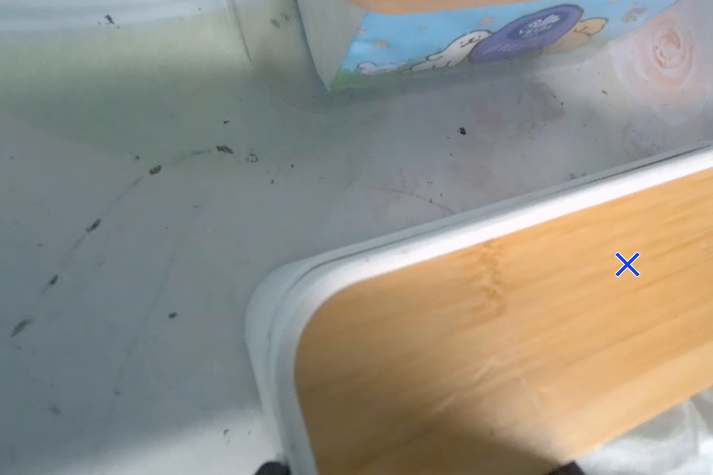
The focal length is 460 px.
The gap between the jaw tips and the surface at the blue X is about 62 mm.
